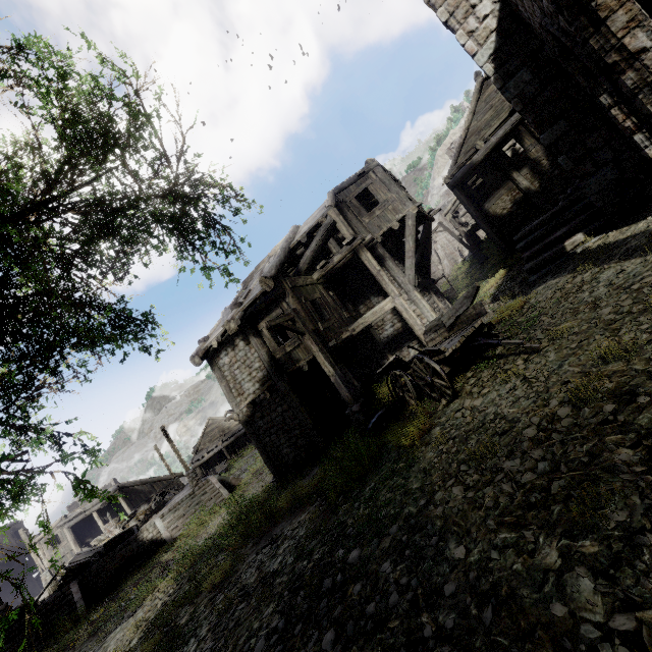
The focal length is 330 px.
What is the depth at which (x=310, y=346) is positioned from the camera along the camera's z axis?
10266mm

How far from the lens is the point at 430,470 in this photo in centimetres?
502

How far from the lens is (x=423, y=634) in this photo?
2785mm

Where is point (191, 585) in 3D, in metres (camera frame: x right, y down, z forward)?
(-3.59, 6.89, 8.66)

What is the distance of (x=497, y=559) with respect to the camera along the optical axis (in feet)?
9.40

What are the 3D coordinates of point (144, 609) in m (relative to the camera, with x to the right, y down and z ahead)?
(-5.60, 8.74, 10.05)

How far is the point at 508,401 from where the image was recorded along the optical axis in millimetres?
5043

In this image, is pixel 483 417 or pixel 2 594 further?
pixel 2 594

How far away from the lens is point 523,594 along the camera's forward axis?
2457mm

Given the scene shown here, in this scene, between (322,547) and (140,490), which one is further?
(140,490)

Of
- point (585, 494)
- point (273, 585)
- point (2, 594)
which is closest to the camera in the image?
point (585, 494)

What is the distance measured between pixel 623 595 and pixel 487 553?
1.12 meters

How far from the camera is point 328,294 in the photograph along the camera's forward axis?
14.0 metres

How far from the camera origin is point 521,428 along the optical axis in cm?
423

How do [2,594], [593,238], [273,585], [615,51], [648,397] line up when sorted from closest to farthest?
[648,397] < [615,51] < [273,585] < [593,238] < [2,594]

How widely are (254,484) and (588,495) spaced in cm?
1923

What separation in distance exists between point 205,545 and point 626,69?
49.1 ft

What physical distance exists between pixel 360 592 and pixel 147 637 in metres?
6.91

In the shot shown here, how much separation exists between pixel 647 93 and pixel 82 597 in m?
26.4

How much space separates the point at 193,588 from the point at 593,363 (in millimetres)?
10145

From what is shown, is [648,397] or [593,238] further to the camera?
[593,238]

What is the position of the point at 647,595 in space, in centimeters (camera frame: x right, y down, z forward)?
(193, 162, 196)

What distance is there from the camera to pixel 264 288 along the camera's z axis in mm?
11383
